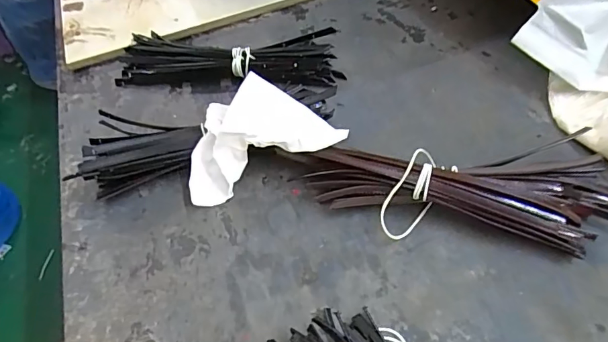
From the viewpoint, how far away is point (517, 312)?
332mm

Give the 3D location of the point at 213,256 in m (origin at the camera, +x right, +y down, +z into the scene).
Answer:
(-0.077, 0.073, 0.380)

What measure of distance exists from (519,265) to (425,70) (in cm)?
23.7

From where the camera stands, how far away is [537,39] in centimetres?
43.8

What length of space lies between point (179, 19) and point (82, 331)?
402mm

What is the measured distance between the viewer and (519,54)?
0.478 metres

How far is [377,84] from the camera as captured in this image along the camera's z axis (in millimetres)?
489

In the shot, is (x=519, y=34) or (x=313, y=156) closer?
(x=313, y=156)

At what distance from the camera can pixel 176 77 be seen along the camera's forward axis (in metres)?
0.515

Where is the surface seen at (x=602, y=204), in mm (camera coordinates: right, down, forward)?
(243, 27, 364)

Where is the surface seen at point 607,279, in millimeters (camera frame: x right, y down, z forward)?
(229, 82, 338)

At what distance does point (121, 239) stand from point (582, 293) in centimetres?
37.8

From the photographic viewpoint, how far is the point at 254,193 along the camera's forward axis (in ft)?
1.369

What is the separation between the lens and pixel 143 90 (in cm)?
52.3

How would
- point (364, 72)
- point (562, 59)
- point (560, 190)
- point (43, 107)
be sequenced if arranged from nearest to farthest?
point (560, 190), point (562, 59), point (364, 72), point (43, 107)

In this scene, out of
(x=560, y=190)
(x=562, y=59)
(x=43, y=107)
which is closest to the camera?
(x=560, y=190)

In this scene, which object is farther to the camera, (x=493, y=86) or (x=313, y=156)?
(x=493, y=86)

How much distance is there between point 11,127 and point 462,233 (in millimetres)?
1756

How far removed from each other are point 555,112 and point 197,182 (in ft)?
1.137

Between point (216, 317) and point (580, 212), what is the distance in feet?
0.989

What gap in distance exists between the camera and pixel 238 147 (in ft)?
1.295

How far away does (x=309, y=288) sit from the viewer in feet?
1.169

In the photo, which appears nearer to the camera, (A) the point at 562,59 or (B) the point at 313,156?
(B) the point at 313,156
